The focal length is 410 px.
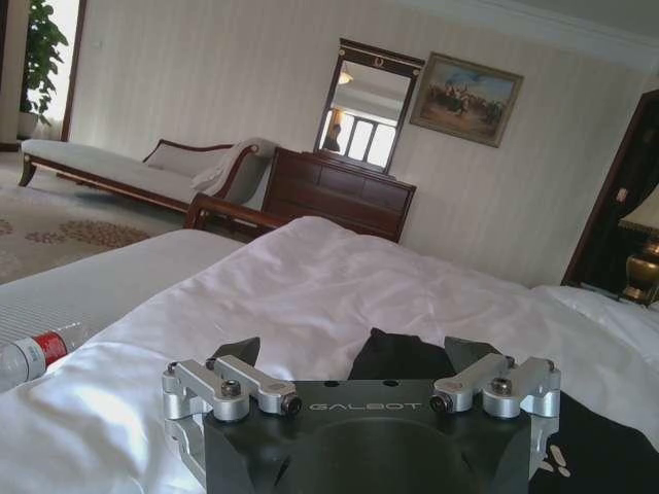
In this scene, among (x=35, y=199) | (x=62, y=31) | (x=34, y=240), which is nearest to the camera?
(x=34, y=240)

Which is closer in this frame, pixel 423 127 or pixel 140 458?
pixel 140 458

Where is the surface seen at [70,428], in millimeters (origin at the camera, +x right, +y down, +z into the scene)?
(-205, 139, 317)

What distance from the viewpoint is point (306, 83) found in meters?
3.518

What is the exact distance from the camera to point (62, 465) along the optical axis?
0.288 m

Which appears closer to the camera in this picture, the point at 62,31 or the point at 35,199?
the point at 35,199

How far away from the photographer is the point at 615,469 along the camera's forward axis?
20.61 inches

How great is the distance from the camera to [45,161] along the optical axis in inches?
123.09

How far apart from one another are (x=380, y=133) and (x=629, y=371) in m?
2.923

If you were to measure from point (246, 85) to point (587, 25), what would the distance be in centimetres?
283.5

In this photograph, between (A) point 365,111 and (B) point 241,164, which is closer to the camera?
(B) point 241,164

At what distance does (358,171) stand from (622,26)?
2312mm

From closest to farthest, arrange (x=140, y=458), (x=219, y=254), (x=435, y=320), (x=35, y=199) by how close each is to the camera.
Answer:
(x=140, y=458), (x=435, y=320), (x=219, y=254), (x=35, y=199)

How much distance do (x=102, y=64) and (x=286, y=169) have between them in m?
2.081

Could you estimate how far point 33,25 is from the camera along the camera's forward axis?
4214 mm

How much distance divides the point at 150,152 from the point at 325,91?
5.644ft

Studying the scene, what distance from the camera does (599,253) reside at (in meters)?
3.363

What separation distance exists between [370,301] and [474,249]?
301.0 cm

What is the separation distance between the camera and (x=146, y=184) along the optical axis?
307.6 centimetres

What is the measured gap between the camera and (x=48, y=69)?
4.456 meters

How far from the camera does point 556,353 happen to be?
0.899 meters

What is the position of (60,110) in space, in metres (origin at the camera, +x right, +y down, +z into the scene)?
(-2.791, -1.469, 4.151)

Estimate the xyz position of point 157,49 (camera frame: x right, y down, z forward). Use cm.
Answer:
(-155.0, -181.3, 359.2)
